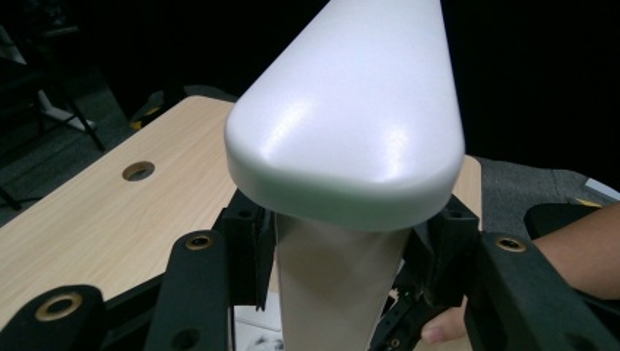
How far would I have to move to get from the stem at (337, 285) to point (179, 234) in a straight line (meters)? Approx. 0.362 meters
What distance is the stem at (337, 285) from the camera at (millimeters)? Approx. 100 millimeters
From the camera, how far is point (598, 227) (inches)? Approx. 11.2 inches
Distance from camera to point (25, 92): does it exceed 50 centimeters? Yes
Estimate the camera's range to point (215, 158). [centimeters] Approx. 52.9 centimeters
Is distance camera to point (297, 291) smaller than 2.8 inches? No
